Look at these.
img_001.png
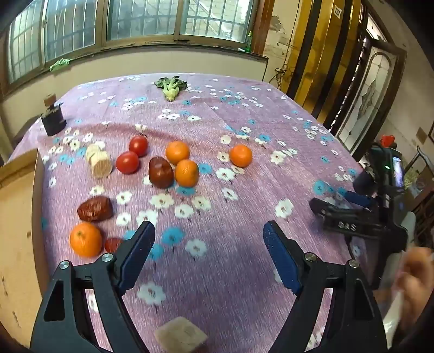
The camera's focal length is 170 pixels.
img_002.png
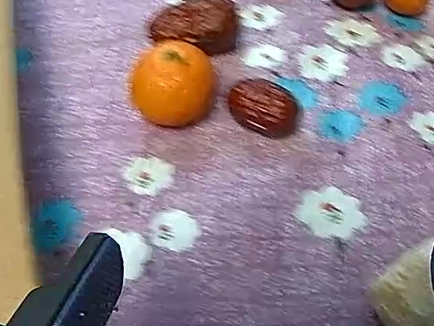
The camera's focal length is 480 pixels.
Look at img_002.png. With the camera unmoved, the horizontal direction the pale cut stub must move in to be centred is left.
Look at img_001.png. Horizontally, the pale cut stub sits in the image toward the left.
